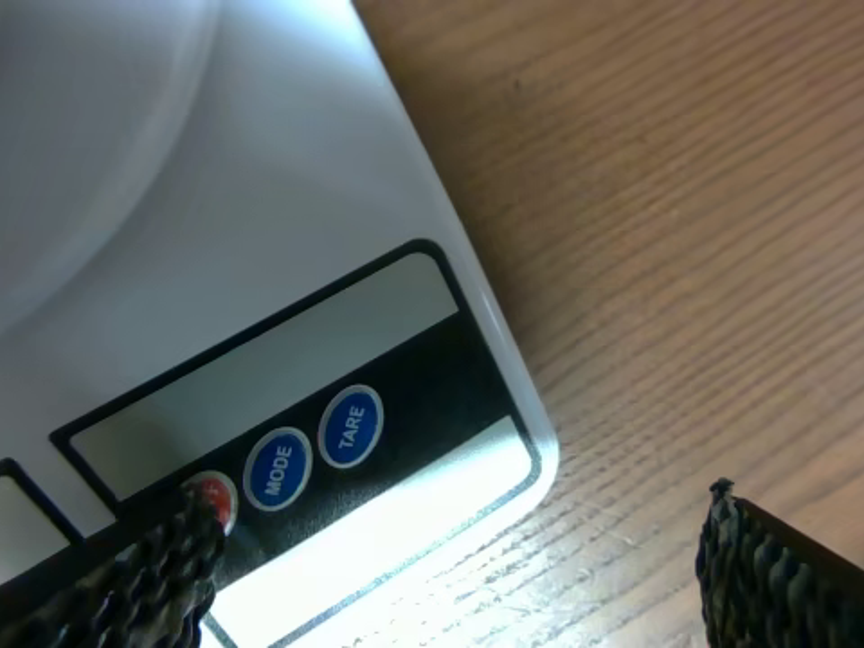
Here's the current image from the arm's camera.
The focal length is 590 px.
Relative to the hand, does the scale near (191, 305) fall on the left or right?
left
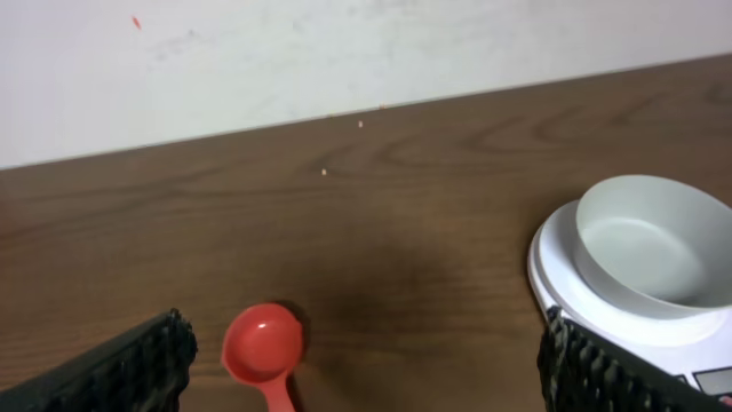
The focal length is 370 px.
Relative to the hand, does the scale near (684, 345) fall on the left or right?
right
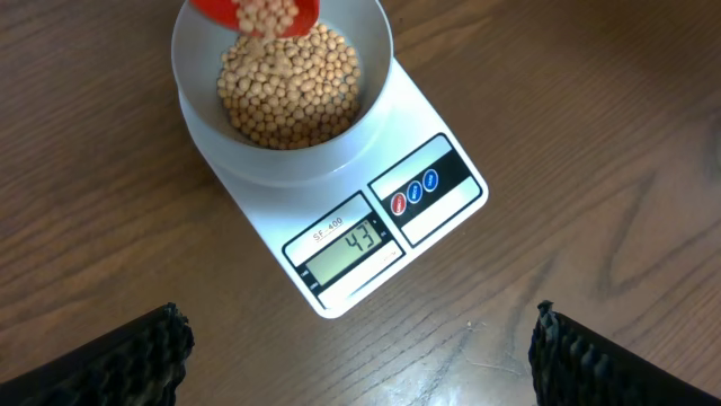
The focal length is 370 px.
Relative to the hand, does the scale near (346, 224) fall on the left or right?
left
